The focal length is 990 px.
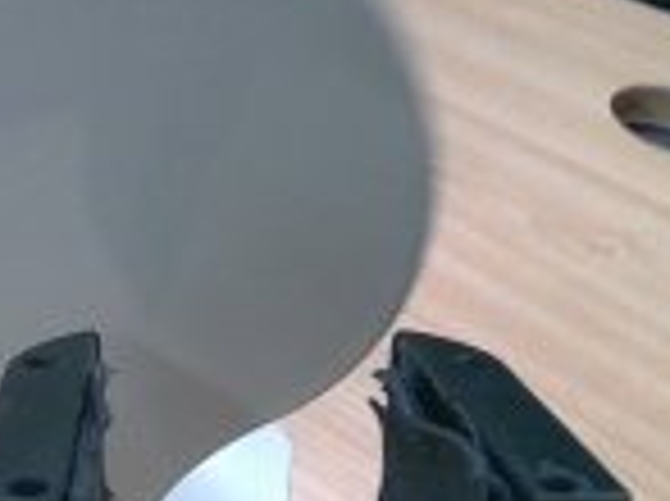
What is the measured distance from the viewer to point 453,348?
0.099m

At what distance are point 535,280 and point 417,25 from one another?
0.517 feet

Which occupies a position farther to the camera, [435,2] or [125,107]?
[435,2]

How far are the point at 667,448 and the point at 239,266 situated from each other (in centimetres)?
19.1

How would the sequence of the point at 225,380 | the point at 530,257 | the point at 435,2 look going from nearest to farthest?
the point at 225,380 < the point at 530,257 < the point at 435,2

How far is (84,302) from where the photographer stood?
121mm

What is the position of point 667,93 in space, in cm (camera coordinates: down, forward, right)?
(-6.1, 42.7, 12.8)

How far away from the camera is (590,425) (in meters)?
0.275

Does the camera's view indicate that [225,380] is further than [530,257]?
No

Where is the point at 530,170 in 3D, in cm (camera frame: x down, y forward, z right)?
(-2.7, 36.4, 6.6)

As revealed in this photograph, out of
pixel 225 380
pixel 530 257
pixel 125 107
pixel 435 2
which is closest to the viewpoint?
pixel 125 107

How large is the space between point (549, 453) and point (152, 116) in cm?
5.4

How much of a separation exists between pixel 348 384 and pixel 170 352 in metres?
0.149

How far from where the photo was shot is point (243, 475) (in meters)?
0.239

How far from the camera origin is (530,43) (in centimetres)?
43.8

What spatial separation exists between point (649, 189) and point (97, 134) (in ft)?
0.960

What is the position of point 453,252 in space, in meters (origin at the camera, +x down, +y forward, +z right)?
(0.001, 0.321, 0.035)

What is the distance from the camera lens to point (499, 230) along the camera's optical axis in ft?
1.098

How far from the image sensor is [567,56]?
0.434m

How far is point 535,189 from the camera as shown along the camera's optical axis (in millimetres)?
356

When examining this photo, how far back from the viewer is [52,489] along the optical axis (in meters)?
0.069

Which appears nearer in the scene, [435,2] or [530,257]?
[530,257]
